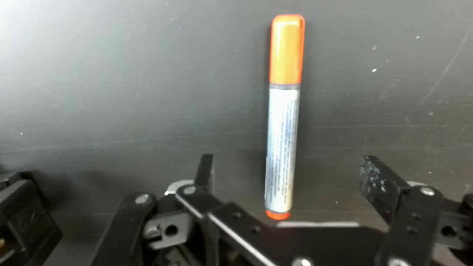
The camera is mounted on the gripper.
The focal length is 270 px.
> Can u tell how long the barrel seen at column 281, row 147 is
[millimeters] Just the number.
133
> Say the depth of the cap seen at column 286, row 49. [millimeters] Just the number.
150
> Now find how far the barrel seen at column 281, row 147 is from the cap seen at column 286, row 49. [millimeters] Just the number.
59
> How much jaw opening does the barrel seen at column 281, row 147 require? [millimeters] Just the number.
18
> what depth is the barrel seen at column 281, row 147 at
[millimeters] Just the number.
170
